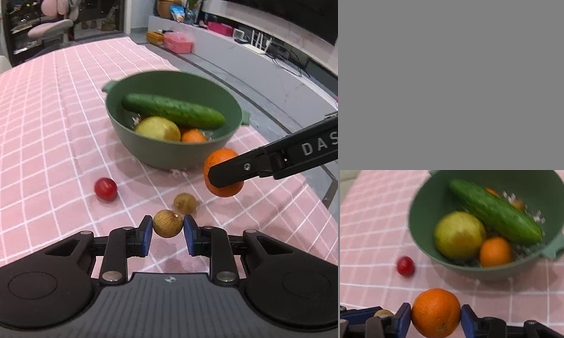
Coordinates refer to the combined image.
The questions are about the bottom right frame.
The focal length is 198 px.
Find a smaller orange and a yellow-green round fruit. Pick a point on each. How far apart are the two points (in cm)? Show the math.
Smaller orange: at (496, 251), depth: about 21.4 cm
Yellow-green round fruit: at (460, 235), depth: about 22.9 cm
Gap in the image plane: about 4.4 cm
Depth gap = 22.9 - 21.4 = 1.5 cm
Distance = sqrt(gap in the image plane^2 + depth gap^2) = sqrt(4.4^2 + 1.5^2) = 4.6 cm
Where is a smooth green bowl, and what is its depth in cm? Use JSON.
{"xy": [553, 190], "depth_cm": 20.3}
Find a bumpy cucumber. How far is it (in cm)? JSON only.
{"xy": [495, 211], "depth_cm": 21.2}
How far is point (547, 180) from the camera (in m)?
0.208
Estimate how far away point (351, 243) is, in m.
0.400
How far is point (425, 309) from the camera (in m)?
0.130
